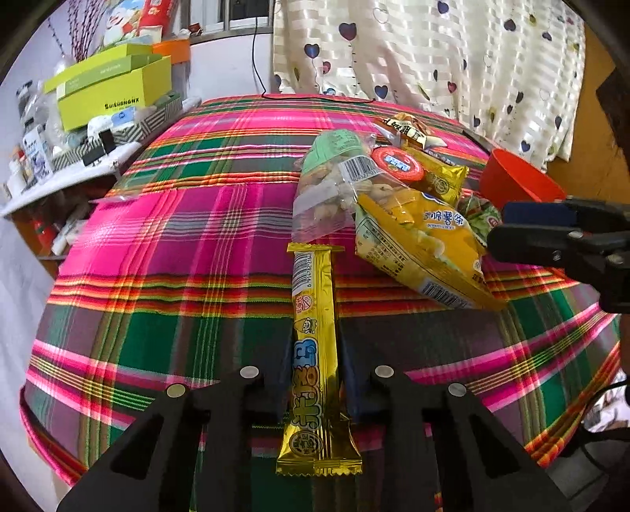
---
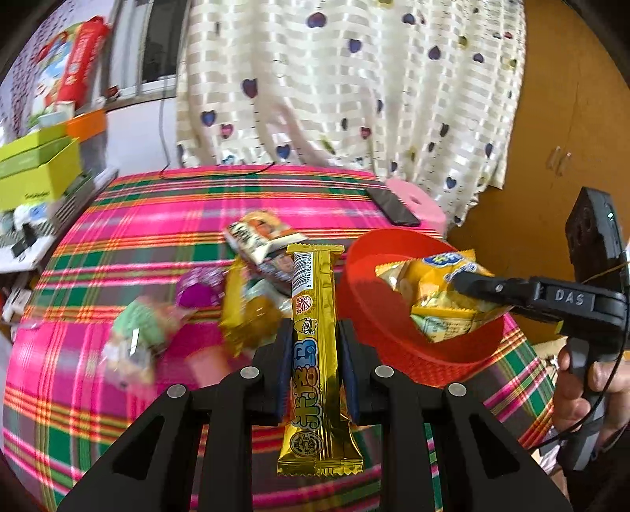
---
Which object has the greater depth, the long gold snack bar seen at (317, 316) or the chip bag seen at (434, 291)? chip bag
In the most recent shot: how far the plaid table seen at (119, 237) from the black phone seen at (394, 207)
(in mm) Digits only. 544
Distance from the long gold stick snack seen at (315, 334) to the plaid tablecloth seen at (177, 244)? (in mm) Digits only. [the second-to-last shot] 128
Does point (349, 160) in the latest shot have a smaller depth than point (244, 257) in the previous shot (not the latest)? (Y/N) N
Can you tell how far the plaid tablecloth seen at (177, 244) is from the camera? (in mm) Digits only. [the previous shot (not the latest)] 163
